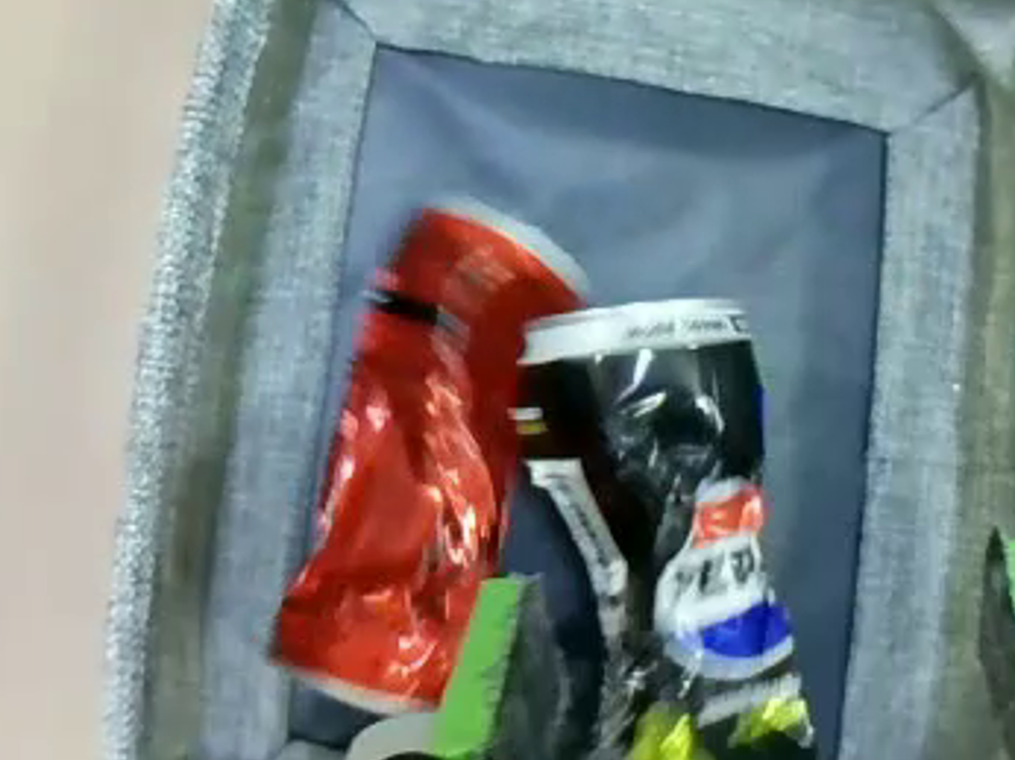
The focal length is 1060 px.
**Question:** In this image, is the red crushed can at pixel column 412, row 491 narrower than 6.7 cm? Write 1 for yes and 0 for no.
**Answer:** 1

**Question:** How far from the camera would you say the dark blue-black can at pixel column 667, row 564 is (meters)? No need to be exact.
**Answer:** Approx. 0.23 m

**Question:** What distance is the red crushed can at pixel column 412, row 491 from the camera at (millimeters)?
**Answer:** Approx. 255 mm

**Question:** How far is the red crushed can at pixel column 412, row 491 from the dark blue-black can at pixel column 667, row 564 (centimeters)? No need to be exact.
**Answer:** Approx. 7 cm

